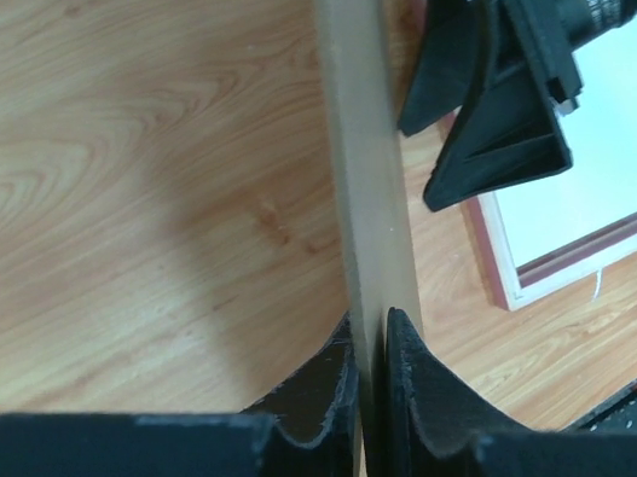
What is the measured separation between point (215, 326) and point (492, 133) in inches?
8.79

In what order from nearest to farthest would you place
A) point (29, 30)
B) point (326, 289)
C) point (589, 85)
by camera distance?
point (29, 30) → point (326, 289) → point (589, 85)

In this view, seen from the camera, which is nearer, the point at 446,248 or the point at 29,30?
the point at 29,30

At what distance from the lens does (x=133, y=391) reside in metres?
0.360

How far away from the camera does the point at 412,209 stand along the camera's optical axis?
1.273 feet

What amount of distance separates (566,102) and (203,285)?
0.252 meters

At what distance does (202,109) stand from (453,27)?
167 mm

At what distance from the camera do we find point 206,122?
35.0 centimetres

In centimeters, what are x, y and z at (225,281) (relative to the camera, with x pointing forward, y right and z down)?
(36.5, -6.2, 3.0)

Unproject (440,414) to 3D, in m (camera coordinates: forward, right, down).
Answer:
(0.073, 0.018, 0.025)

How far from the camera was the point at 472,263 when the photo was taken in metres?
0.407

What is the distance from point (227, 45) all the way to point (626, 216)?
1.148ft

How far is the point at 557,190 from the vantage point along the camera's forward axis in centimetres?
41.0

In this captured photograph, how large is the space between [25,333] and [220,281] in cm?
12.0

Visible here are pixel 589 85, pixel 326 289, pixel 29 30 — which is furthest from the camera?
pixel 589 85

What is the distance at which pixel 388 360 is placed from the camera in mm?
107

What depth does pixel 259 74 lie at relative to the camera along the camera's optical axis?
1.160ft

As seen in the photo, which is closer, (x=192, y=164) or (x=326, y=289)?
(x=192, y=164)

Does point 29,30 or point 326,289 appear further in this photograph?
point 326,289

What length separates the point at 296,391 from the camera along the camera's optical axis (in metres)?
0.086

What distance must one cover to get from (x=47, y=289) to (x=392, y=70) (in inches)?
10.55

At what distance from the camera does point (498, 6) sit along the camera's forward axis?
0.689 feet

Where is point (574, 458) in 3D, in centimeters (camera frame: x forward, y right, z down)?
(3.1, 1.6, 1.4)
